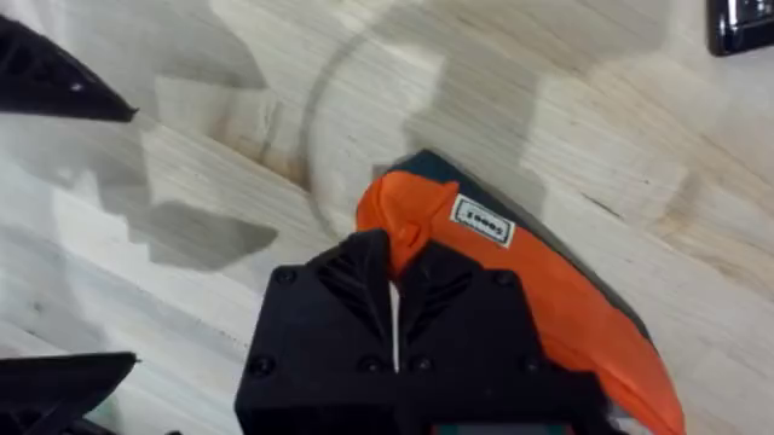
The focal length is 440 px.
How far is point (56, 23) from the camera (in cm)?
28.3
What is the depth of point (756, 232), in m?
0.281
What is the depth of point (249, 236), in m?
0.317
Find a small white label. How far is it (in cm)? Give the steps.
Pixel: (472, 215)
Endpoints: (453, 206), (512, 235)
Size in pixels = √((512 - 453)² + (235 - 206)²) = 66 px
Real size ≈ 3.8 cm
Distance from the camera = focal length · real size / size in pixels = 440 · 3.8 / 66 = 25.3 cm
